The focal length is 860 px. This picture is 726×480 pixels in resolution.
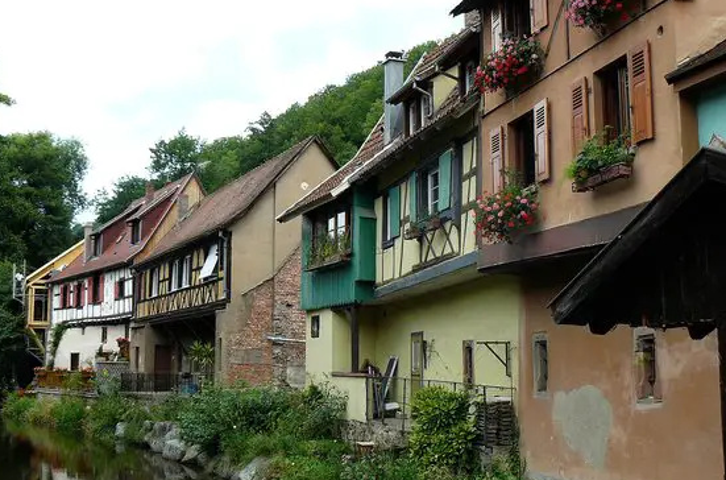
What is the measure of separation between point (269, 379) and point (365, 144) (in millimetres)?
8429

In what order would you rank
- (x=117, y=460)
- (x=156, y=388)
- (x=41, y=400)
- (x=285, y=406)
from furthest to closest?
1. (x=41, y=400)
2. (x=156, y=388)
3. (x=117, y=460)
4. (x=285, y=406)

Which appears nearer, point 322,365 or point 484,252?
point 484,252

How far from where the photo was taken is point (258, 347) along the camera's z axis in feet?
89.4

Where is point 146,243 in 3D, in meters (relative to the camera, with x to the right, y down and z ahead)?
(-9.33, 0.14, 36.88)

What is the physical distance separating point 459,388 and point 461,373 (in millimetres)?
278

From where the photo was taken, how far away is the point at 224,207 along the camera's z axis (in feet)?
102

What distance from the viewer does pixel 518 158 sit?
40.7 feet

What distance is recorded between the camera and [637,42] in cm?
974

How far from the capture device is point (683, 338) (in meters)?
9.57

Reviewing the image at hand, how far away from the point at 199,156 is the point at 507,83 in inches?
2138

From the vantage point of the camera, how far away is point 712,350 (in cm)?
909

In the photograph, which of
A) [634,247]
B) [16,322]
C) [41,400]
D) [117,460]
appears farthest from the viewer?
[16,322]

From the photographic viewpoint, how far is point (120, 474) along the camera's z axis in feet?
71.0

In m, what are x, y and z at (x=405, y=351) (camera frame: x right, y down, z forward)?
(0.92, 2.44, 18.86)

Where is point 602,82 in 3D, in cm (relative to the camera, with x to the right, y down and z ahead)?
(293, -192, 1053)

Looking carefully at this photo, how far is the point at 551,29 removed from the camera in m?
11.5

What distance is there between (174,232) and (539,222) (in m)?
26.9

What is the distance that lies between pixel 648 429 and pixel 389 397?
9.49 meters

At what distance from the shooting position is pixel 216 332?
27.7 metres

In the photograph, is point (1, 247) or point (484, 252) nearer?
point (484, 252)

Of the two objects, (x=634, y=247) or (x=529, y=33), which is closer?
(x=634, y=247)

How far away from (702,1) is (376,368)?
42.2 ft
